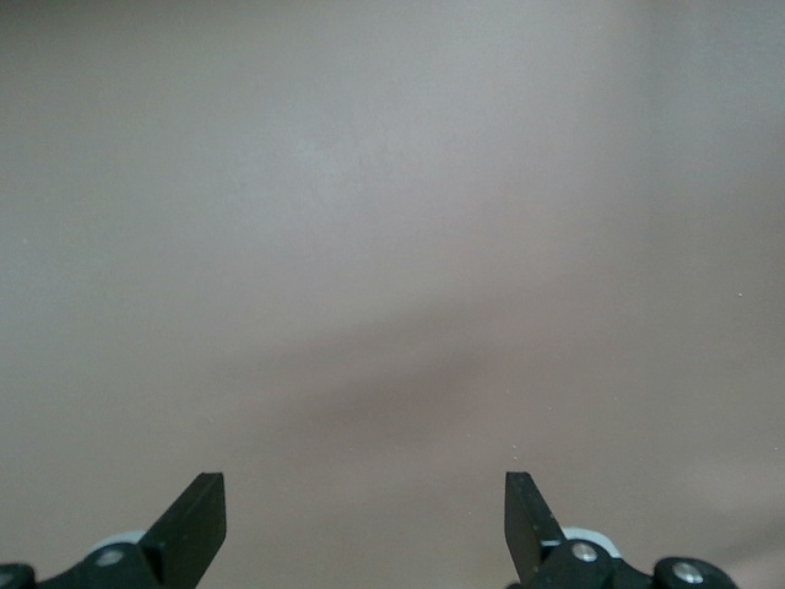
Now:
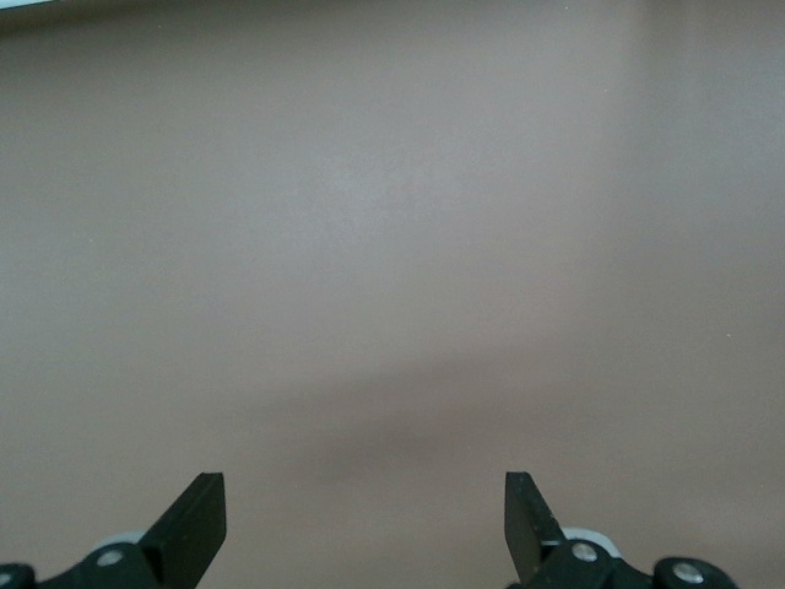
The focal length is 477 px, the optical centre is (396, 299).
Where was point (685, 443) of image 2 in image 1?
[695, 411]
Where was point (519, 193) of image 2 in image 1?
[507, 153]
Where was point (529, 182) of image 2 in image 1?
[518, 140]
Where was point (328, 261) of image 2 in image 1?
[299, 245]
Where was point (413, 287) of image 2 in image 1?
[397, 267]
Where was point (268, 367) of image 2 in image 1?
[243, 366]
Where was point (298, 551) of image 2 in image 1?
[295, 555]
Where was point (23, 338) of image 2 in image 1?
out of view
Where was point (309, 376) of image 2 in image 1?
[290, 372]
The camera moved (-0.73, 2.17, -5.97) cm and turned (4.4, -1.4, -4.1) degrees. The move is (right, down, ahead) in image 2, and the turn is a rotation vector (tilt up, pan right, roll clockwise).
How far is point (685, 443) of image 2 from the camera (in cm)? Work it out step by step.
In image 1: (695, 411)
Lens distortion: small
Without the rotation = (695, 411) rotated by (-4.4, 1.4, 4.1) degrees = (708, 475)
Shift in y = 475 - 443 = 32 px
Pixels from centre = 475 - 299 = 176 px
Depth = (focal length * move down - pixels from centre * move ahead) / shift = (477 * 2.17 - 176 * (-5.97)) / 32 = (1035.09 - (-1050.72)) / 32 = 2085.81 / 32 = 65.2 cm
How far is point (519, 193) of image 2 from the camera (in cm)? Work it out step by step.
In image 1: (507, 153)
Lens distortion: small
Without the rotation = (507, 153) rotated by (-4.4, 1.4, 4.1) degrees = (526, 200)
Shift in x = 526 - 519 = 7 px, too small to triangulate
Depth ~ 60.7 cm
